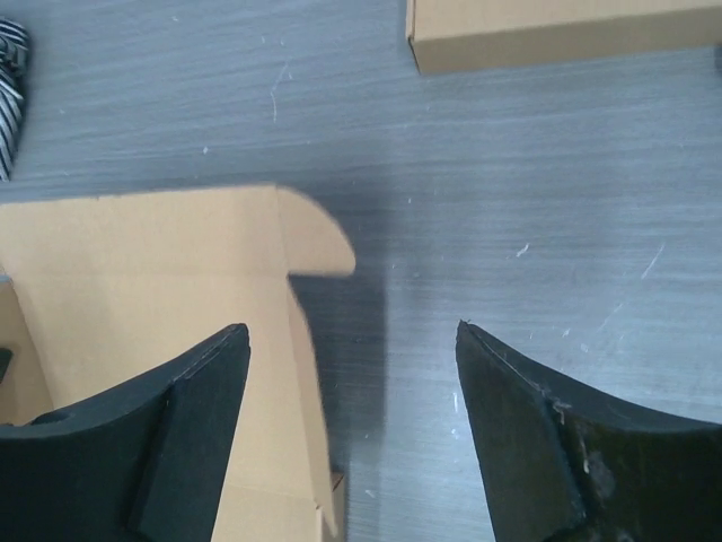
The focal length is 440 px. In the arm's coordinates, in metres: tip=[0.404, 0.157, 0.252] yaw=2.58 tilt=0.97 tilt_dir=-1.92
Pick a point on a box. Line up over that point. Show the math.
Box: at (124, 281)
Where the gripper would land: (433, 314)
Error right in the picture ~ -0.196 m
Error up in the picture ~ 0.023 m
Picture right, in the arm's axes = (cos(yaw), sin(yaw)) = (cos(2.58), sin(2.58)) = (-0.846, 0.533)
Picture up, in the arm's axes = (-sin(yaw), cos(yaw)) = (-0.533, -0.846)
Move = error right * picture right + error up * picture up = -0.196 * (-0.846, 0.533) + 0.023 * (-0.533, -0.846) = (0.154, -0.124) m
New position = tip + move = (0.404, 0.157) + (0.154, -0.124) = (0.558, 0.033) m
Distance to move = sqrt(0.154**2 + (-0.124)**2) = 0.198 m
Already lined up (within 0.02 m)? 0.198 >= 0.02, so no
